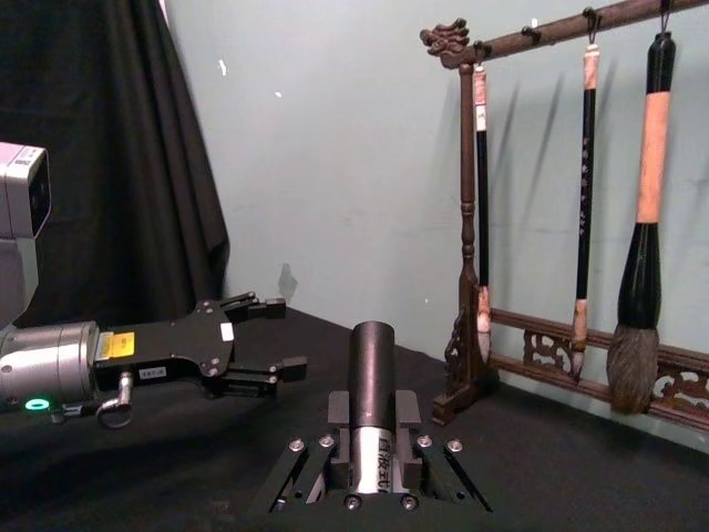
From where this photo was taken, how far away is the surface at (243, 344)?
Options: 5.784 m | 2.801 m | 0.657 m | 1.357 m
0.657 m

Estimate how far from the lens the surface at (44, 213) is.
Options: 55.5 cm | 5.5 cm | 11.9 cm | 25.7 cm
25.7 cm

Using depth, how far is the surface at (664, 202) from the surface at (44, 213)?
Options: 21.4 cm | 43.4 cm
43.4 cm

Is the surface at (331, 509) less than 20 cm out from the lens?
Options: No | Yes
Yes

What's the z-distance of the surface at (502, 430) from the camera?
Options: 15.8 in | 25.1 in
15.8 in

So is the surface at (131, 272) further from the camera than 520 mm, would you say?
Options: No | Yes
Yes

